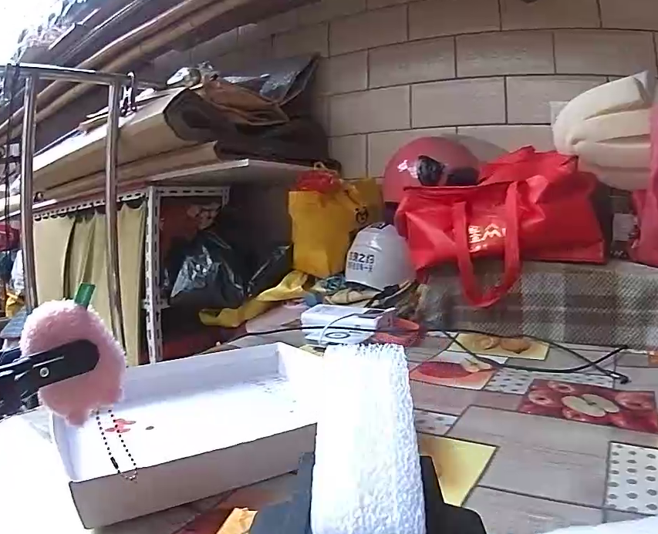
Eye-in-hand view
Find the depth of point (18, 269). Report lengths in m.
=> 2.481
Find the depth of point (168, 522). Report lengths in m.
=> 0.295
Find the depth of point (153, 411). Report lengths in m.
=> 0.497
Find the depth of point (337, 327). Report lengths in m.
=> 0.789
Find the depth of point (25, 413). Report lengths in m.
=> 0.483
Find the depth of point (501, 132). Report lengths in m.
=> 1.175
